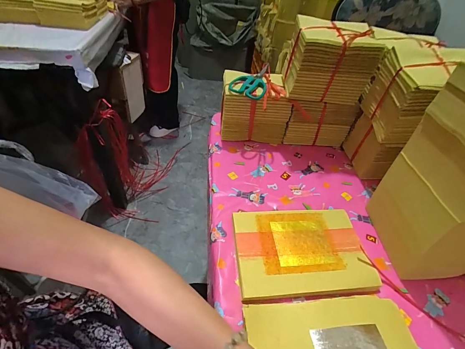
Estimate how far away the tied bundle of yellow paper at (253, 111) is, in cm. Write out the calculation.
Edge pixels: (244, 72), (244, 141)
Physical span ≈ 17.9 cm
Span in pixels = 141 - 72 = 69 px
Focal length ≈ 260 px
Depth = focal length · physical span / span in pixels = 260 · 17.9 / 69 = 67.4 cm
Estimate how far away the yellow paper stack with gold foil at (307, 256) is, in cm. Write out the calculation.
Edge pixels: (239, 282), (377, 270)
Physical span ≈ 24.7 cm
Span in pixels = √((377 - 239)² + (282 - 270)²) = 139 px
Depth = focal length · physical span / span in pixels = 260 · 24.7 / 139 = 46.2 cm
